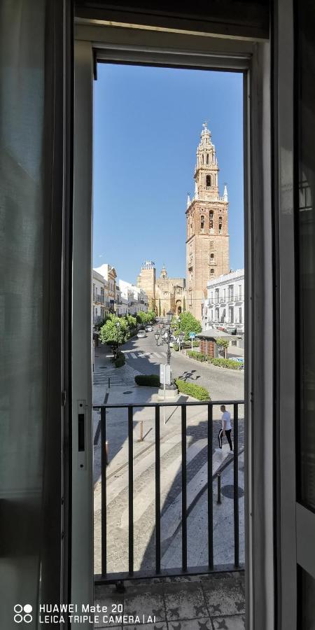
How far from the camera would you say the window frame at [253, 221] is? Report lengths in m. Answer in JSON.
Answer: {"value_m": 1.452}
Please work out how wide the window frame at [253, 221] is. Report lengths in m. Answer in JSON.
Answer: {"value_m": 0.912}
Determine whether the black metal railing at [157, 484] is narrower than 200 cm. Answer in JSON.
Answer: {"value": true}
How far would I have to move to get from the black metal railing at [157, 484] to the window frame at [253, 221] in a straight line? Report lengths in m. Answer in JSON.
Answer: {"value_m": 1.460}
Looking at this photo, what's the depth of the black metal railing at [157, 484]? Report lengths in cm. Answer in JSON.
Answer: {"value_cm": 175.9}
